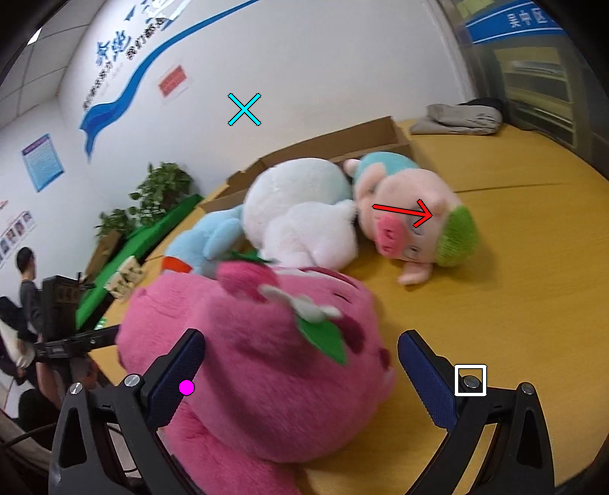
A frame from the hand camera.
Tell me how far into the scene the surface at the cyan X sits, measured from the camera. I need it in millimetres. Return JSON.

{"estimate_mm": 997}

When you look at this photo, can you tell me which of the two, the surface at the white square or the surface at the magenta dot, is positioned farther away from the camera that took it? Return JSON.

{"estimate": "surface at the magenta dot"}

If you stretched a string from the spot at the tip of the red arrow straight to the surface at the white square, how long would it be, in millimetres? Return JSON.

{"estimate_mm": 141}

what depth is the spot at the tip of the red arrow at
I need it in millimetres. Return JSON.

{"estimate_mm": 167}

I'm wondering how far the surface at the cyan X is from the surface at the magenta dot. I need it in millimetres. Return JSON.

{"estimate_mm": 1272}

